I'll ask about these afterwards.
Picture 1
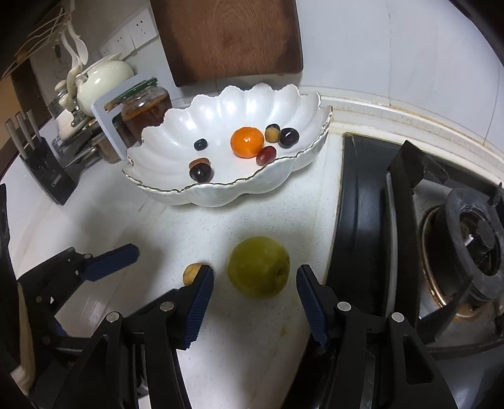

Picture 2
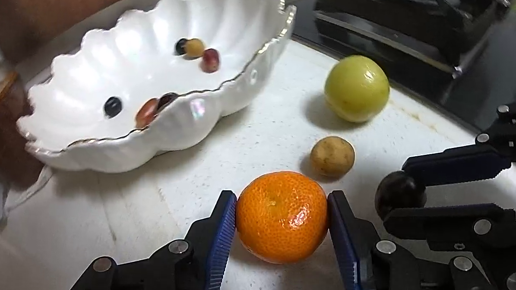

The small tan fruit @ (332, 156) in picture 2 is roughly 27 mm across.
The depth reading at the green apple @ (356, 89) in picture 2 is 172 mm.
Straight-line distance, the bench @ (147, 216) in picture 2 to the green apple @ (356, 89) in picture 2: 169 mm.
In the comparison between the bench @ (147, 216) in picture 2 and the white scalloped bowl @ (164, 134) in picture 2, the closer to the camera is the white scalloped bowl.
